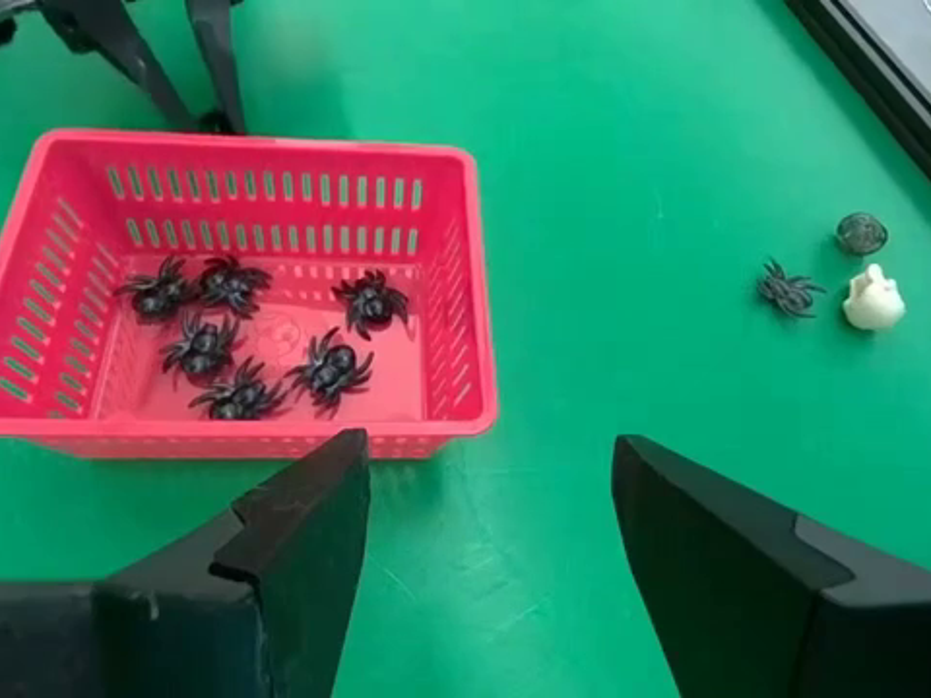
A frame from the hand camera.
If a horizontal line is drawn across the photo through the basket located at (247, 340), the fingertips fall below it.
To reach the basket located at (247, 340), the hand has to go left.
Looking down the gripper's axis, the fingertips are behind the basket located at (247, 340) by 5.5 inches.
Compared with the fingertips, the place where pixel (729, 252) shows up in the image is higher.
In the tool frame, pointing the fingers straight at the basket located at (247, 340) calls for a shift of 3.4 inches to the left and 1.1 inches down.
